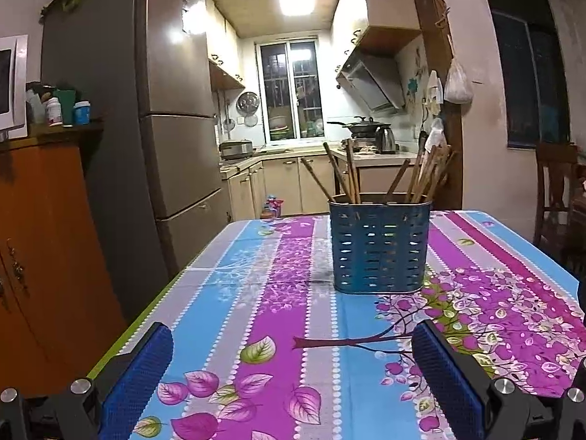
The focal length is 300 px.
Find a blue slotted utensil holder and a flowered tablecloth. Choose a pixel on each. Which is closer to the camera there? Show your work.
Blue slotted utensil holder: at (379, 244), depth ≈ 41.5 cm
Flowered tablecloth: at (272, 342), depth ≈ 36.3 cm
Compare the depths: 36.3 < 41.5
Answer: flowered tablecloth
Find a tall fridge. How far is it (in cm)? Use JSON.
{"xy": [146, 124], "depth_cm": 83.2}
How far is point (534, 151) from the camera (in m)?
1.395
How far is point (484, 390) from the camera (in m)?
0.062
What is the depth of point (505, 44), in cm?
122.9
